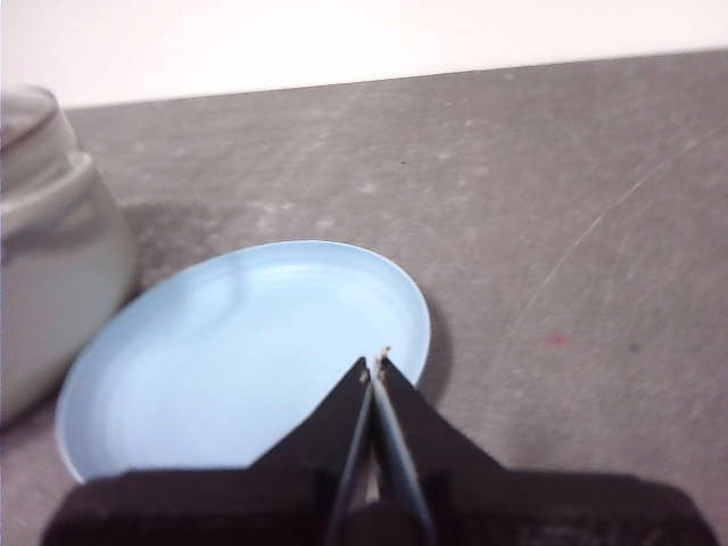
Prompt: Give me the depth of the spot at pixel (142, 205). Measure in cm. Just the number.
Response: 51.6

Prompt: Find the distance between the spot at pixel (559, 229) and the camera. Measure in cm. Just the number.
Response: 36.4

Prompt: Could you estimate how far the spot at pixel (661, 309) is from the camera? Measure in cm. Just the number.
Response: 28.6

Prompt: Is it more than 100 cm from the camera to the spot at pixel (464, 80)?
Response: no

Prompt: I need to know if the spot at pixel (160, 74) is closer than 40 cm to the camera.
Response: no

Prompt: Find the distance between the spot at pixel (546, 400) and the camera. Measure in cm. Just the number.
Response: 25.1

